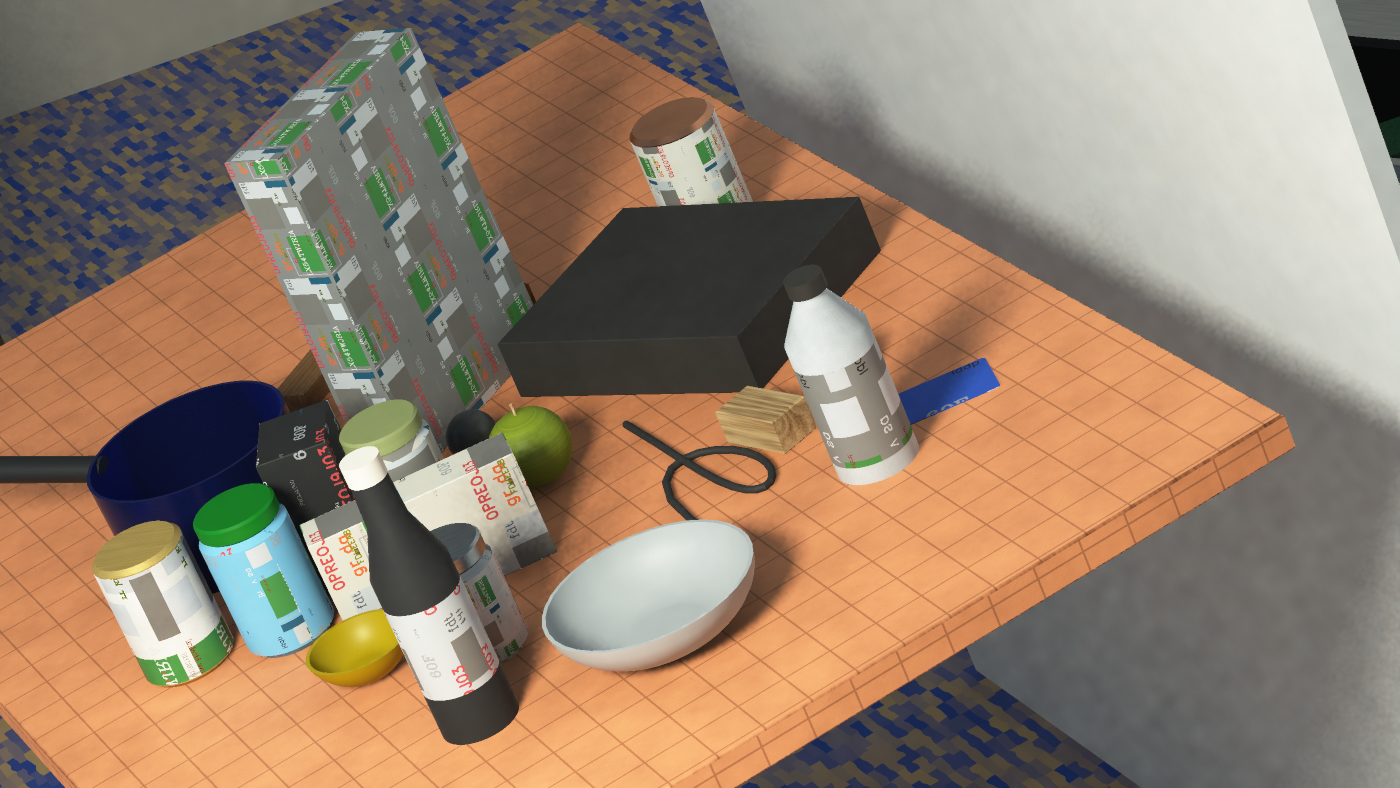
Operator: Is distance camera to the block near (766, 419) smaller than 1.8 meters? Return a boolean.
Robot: false
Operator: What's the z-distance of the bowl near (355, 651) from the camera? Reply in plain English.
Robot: The picture puts the bowl near (355, 651) at a depth of 3.89 meters.
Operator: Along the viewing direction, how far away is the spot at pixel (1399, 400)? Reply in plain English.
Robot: Relative to the camera, the spot at pixel (1399, 400) sits at a depth of 3.83 meters.
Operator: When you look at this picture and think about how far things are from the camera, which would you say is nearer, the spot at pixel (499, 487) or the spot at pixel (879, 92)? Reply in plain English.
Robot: When the spot at pixel (499, 487) and the spot at pixel (879, 92) are compared by distance to the camera, the closer is the spot at pixel (499, 487).
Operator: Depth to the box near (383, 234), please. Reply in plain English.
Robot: Looking through the camera, the box near (383, 234) is about 4.09 meters away.
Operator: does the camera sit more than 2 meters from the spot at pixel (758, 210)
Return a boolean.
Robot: true
